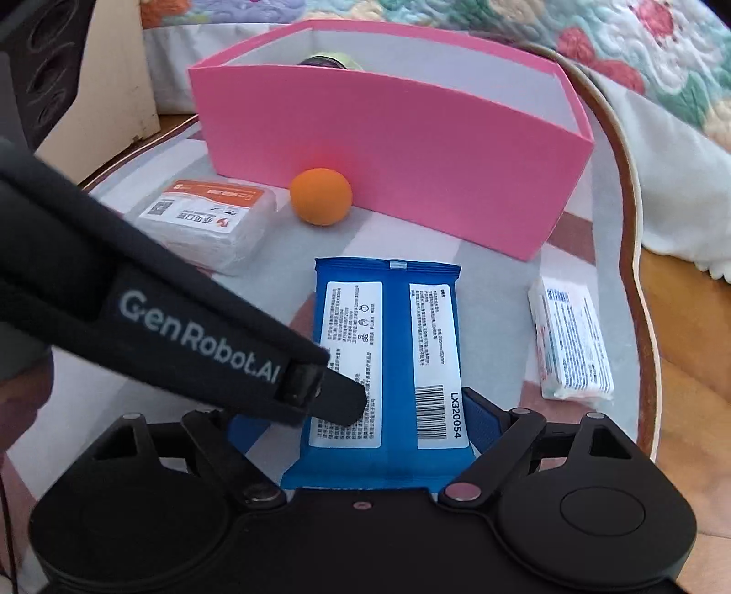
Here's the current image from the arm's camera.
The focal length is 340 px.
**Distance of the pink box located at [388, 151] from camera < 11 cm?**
No

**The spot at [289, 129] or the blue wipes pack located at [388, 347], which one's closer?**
The blue wipes pack located at [388, 347]

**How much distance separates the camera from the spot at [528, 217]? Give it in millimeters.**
About 195 mm

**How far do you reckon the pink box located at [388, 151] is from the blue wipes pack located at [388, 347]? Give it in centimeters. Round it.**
About 13 cm

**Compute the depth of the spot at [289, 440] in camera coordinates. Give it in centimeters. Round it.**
About 15 cm

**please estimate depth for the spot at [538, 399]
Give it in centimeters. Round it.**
About 17 cm

